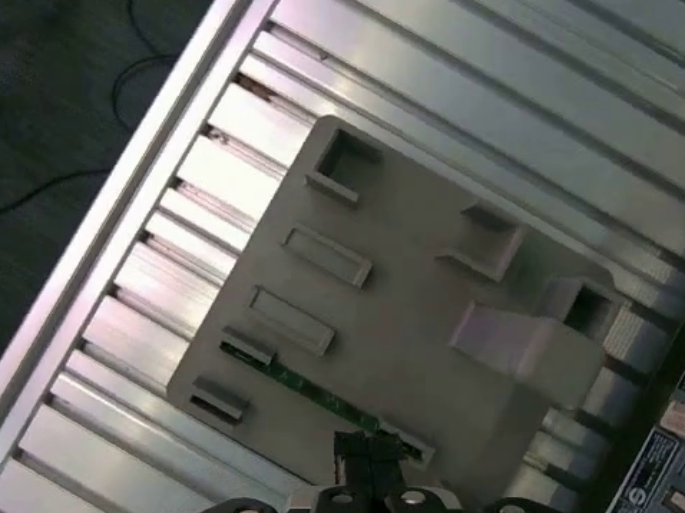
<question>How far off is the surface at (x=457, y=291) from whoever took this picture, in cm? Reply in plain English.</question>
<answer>About 35.9 centimetres.</answer>
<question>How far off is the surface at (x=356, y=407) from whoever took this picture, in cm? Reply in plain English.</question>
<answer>About 35.5 centimetres.</answer>
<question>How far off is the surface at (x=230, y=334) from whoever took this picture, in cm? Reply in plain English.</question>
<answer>About 33.4 centimetres.</answer>
